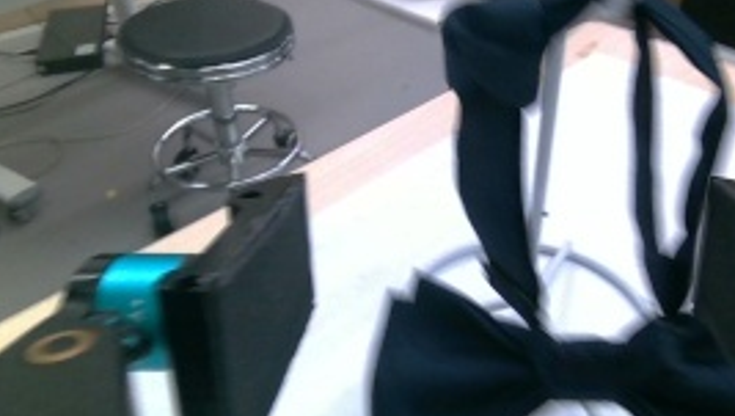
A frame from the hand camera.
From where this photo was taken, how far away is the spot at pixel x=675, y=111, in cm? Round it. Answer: 45 centimeters
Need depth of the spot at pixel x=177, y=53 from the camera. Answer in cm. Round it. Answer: 107 centimeters
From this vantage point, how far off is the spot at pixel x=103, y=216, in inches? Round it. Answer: 56 inches
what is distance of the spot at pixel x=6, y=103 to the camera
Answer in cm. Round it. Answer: 183 centimeters
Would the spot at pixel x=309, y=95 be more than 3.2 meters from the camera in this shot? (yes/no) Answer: No
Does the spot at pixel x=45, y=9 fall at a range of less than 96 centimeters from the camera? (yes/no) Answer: No
